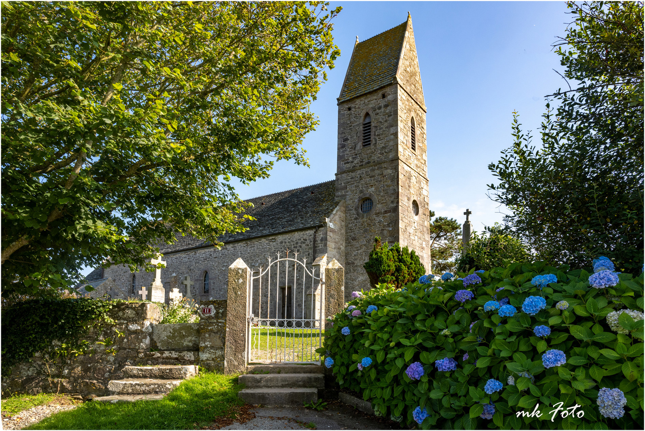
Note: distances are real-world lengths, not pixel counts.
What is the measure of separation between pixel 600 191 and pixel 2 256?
8.69 metres

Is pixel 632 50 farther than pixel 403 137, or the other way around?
pixel 403 137

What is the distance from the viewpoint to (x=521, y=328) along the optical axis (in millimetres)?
3148

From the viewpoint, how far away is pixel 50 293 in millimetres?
7789

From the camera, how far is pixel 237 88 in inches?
334

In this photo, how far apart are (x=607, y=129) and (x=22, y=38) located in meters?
9.37

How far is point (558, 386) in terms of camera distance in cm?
288

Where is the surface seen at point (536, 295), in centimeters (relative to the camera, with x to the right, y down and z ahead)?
(193, 72, 327)

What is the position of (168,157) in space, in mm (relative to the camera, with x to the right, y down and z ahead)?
(-2770, -1041, 6527)

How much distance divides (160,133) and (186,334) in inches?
153

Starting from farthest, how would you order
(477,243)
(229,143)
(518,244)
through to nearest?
(229,143) → (477,243) → (518,244)

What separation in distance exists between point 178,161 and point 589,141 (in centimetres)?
633

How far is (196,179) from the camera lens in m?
7.66

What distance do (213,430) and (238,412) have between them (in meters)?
0.72

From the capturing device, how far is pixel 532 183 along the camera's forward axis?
14.1 ft

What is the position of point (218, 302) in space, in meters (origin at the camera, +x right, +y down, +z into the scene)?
(-2.01, 1.69, 7.06)

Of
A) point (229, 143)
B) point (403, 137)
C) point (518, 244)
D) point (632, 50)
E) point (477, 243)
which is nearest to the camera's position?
point (632, 50)

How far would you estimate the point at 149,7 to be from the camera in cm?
668

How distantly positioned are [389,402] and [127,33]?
808 cm

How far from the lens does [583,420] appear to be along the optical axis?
276 cm

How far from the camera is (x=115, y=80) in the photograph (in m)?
7.41

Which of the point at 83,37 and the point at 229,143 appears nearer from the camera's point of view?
the point at 83,37

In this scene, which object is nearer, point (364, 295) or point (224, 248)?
point (364, 295)
